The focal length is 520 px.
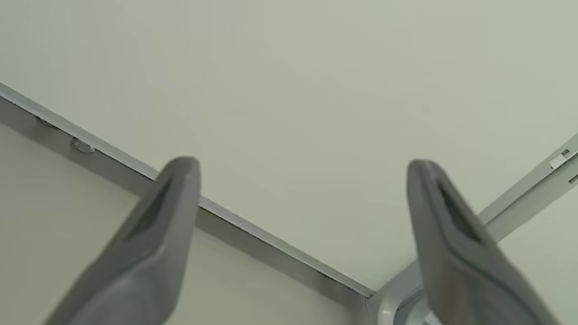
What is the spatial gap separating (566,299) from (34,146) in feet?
3.23

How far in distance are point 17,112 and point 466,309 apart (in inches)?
33.84

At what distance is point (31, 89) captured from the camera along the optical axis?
0.71 m

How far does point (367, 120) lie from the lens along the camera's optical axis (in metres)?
0.76

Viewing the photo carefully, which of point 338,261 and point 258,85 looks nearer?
point 258,85

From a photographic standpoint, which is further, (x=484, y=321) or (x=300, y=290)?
(x=300, y=290)

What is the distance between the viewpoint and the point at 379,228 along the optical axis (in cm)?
87.6

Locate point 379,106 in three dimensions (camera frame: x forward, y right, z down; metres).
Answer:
(0.744, 0.131, -0.081)

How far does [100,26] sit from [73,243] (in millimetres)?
298

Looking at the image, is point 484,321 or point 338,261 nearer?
point 484,321

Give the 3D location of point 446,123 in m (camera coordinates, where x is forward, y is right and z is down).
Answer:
(0.762, 0.233, -0.058)

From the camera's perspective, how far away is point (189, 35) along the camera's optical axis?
674mm

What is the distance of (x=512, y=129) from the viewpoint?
77.1 cm

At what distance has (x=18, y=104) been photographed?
0.72 m

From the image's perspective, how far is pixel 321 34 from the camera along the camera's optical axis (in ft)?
2.22

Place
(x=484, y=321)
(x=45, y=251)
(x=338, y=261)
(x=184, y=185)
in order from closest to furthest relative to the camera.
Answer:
(x=484, y=321), (x=184, y=185), (x=45, y=251), (x=338, y=261)

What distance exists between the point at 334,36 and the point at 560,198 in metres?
0.48

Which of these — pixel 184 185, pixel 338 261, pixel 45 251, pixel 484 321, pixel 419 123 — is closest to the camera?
pixel 484 321

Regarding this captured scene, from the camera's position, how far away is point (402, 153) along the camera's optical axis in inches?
30.97

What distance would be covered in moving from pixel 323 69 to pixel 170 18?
21.5 centimetres

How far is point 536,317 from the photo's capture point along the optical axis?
0.239ft

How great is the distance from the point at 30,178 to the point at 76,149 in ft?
0.36

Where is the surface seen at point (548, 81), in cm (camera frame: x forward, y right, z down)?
(72.7, 36.9, -11.5)
